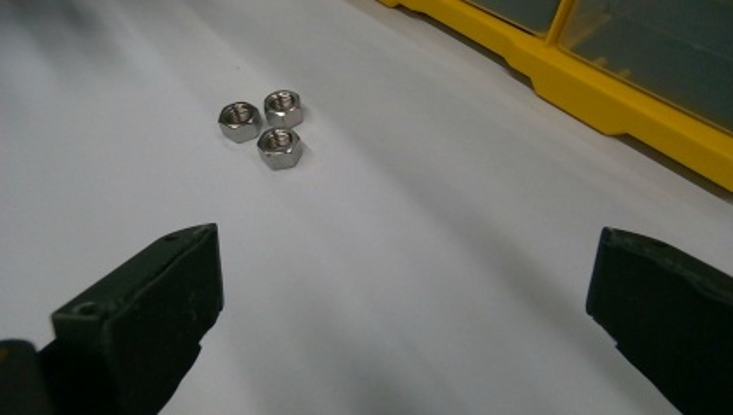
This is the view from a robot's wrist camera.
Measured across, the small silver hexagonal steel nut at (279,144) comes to twenty-three millimetres.
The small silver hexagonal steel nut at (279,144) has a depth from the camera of two hundred fourteen millimetres.
